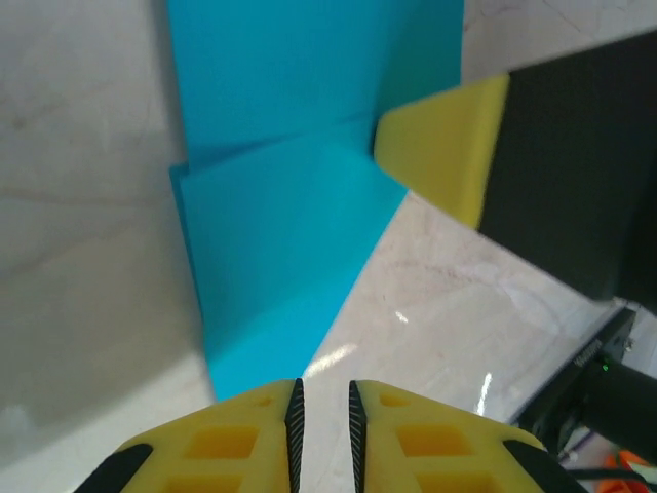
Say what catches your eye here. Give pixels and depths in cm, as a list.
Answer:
- sheet (277, 237): 10.7 cm

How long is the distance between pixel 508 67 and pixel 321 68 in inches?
3.53

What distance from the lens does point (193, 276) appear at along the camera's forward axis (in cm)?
9.6

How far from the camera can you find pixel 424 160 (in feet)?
0.327

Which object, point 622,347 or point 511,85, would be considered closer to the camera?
point 511,85

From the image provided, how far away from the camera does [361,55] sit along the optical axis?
0.107 m

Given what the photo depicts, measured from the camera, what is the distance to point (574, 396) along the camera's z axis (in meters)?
0.325

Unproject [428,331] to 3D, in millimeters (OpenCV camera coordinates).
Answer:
(45, 36, 172)

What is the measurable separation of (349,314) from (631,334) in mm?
464

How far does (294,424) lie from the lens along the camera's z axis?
75 millimetres

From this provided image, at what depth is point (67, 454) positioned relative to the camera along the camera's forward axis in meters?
0.090

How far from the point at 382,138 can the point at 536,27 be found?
0.096m

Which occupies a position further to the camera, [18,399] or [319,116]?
[319,116]

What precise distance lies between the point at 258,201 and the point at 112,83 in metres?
0.040

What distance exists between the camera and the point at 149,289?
0.297 ft

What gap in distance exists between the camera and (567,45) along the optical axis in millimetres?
173

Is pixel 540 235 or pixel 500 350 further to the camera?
pixel 500 350

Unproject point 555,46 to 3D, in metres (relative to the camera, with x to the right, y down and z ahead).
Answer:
(0.098, -0.085, 0.168)
